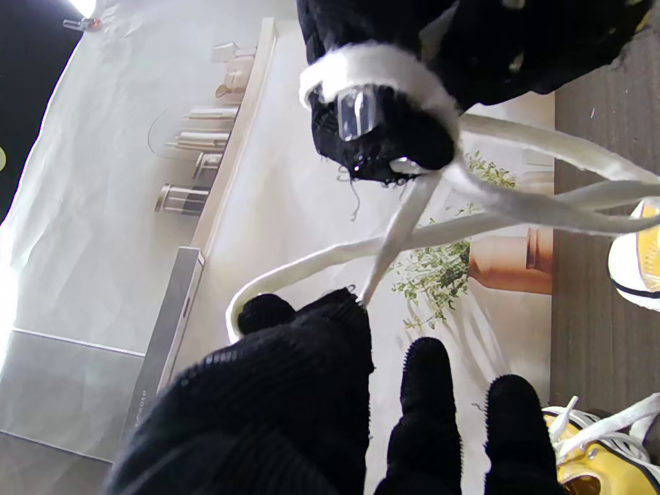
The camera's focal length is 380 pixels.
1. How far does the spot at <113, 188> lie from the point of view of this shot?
Around 71.5 centimetres.
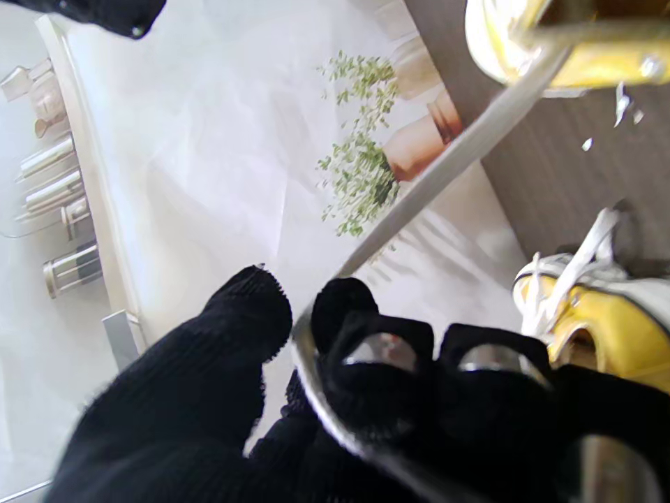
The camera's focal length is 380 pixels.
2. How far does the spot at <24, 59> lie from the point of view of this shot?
Around 65.2 centimetres.
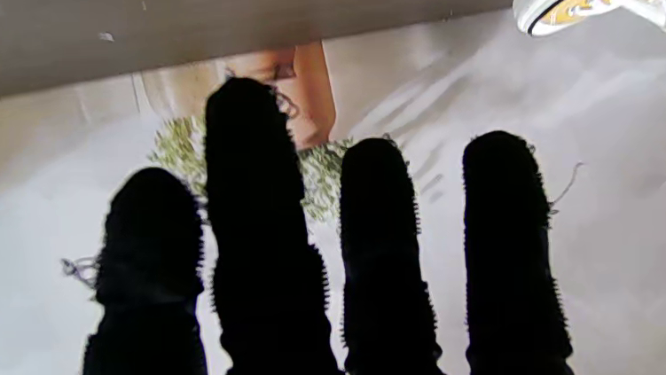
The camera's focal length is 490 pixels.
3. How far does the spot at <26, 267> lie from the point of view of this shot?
Around 50.1 centimetres.
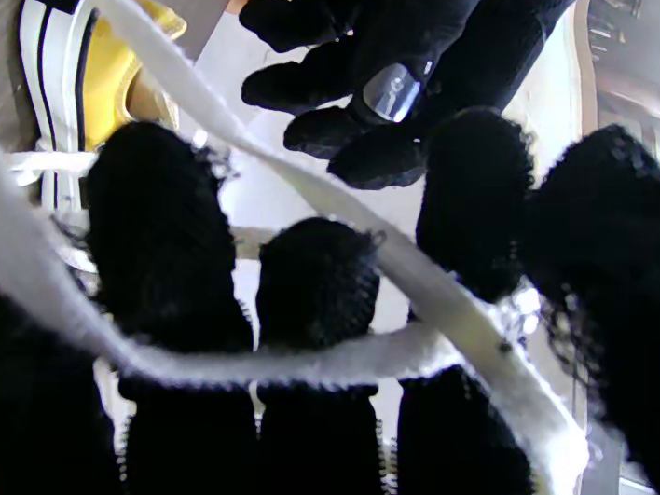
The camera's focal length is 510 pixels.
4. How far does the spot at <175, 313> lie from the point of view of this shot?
Around 7.2 centimetres.
